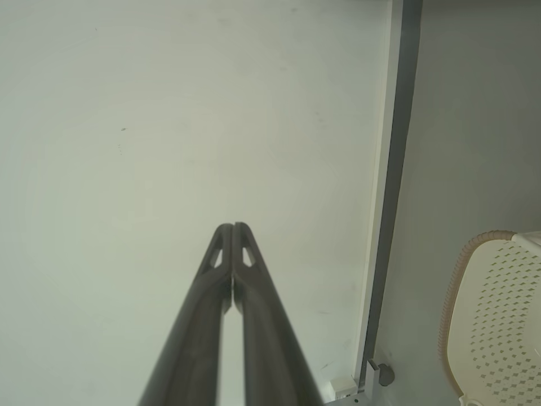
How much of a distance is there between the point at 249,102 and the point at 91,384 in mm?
471

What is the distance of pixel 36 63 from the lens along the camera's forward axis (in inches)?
10.36

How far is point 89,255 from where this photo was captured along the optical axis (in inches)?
13.21

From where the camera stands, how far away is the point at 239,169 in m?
0.360

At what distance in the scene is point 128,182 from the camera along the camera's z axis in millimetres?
324

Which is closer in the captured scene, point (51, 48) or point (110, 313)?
point (51, 48)

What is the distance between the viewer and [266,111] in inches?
13.76

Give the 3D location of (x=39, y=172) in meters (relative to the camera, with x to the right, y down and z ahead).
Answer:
(-0.268, -0.035, 0.293)

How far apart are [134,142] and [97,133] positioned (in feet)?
0.137

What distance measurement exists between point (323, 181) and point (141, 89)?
0.858 ft

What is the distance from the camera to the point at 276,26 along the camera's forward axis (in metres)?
0.324

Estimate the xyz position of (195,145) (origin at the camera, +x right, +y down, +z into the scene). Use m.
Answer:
(-0.092, -0.071, 0.336)

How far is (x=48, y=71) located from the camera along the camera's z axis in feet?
0.881

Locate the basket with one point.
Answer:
(518, 304)

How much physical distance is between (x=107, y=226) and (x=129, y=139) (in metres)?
0.114

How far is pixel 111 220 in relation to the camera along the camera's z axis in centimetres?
33.1
